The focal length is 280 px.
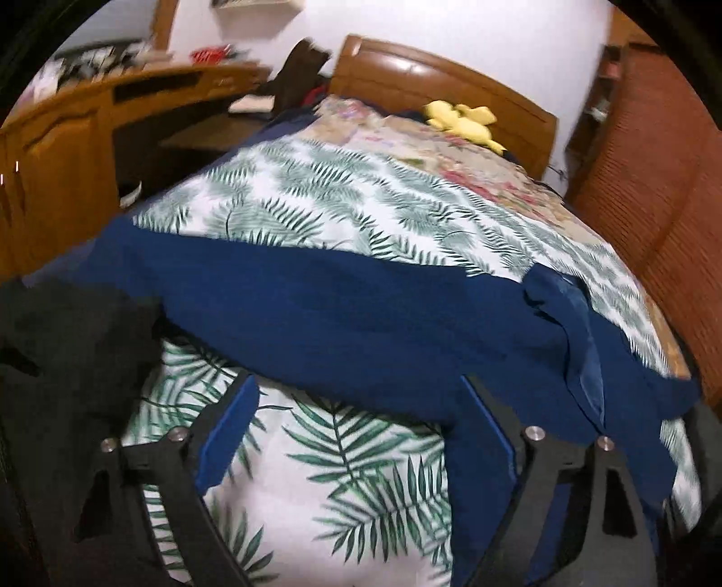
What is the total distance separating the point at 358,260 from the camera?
266 mm

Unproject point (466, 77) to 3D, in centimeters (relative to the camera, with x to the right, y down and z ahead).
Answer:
(65.1, -135.3, 117.6)

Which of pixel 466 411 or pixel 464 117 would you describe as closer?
pixel 466 411

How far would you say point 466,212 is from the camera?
1.769ft

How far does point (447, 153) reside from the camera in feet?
3.641

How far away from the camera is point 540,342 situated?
0.253 m

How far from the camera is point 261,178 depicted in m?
0.429

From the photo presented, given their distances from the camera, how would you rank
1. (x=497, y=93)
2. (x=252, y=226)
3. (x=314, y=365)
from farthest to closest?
(x=497, y=93) → (x=252, y=226) → (x=314, y=365)

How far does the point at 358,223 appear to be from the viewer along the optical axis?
37.3 cm

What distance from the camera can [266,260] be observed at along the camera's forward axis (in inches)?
9.61

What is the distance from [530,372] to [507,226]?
47.1 cm

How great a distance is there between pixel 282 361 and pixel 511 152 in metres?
1.853

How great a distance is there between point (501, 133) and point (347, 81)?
0.982m

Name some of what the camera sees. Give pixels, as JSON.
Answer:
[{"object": "reddish louvred wardrobe", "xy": [654, 190]}, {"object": "dark garment", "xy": [67, 343]}]

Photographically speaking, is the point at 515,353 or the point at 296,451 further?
the point at 515,353

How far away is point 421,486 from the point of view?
0.155 m

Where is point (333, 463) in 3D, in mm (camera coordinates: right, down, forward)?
(-16, 105, 158)

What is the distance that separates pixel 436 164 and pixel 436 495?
3.109 ft
